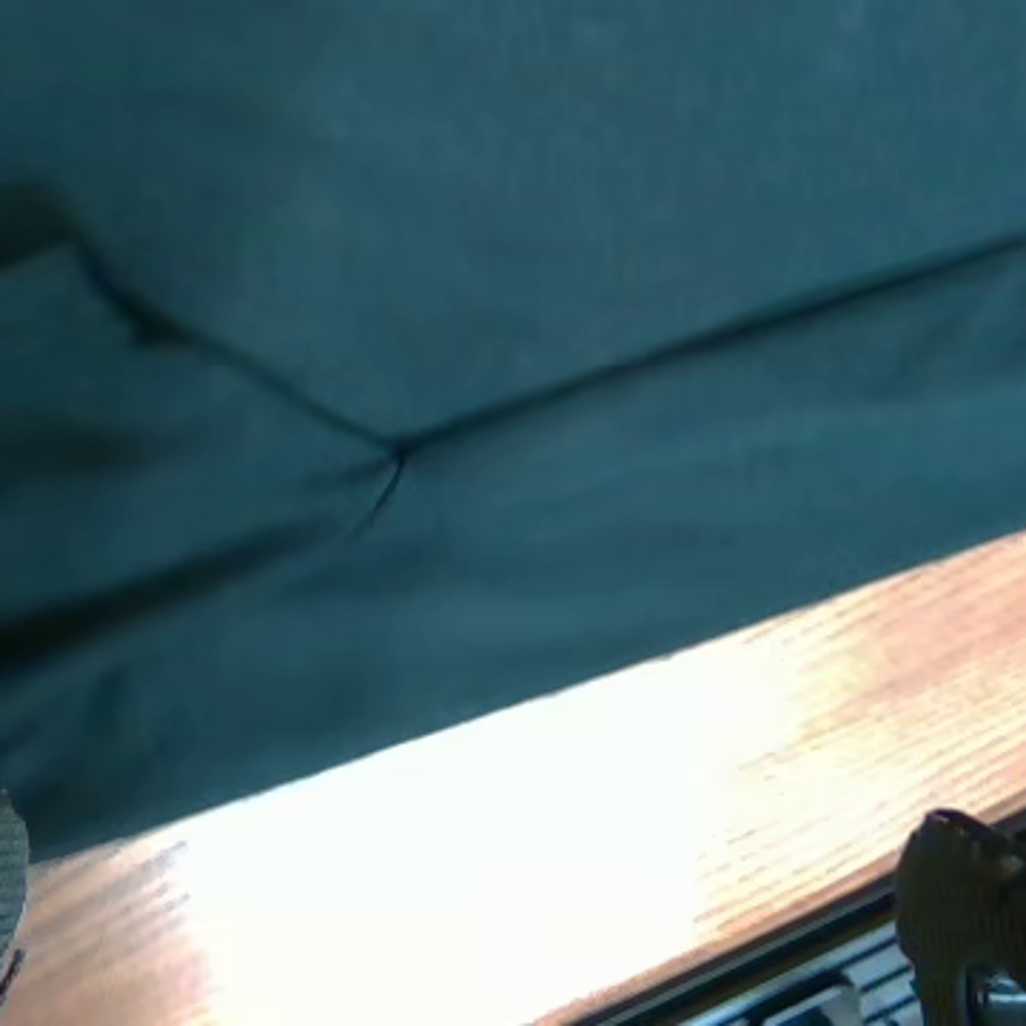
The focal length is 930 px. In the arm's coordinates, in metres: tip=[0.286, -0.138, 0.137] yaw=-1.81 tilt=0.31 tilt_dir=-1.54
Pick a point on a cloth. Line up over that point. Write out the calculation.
Cloth: at (226, 380)
Spot straight below the gripper: (287, 436)
Error right in the image ~ -0.014 m
Error up in the image ~ 0.015 m
Image right, in the arm's axes = (cos(yaw), sin(yaw)) = (cos(-1.81), sin(-1.81)) = (-0.237, -0.972)
Image up, in the arm's axes = (-sin(yaw), cos(yaw)) = (0.972, -0.237)
Move = error right * image right + error up * image up = -0.014 * (-0.237, -0.972) + 0.015 * (0.972, -0.237) = (0.018, 0.010) m
Goal = tip + move = (0.286, -0.138) + (0.018, 0.010) = (0.304, -0.128) m
Distance to move = sqrt(0.018**2 + 0.010**2) = 0.021 m
Lined up to begin with (within 0.02 m)? 0.021 >= 0.02, so no
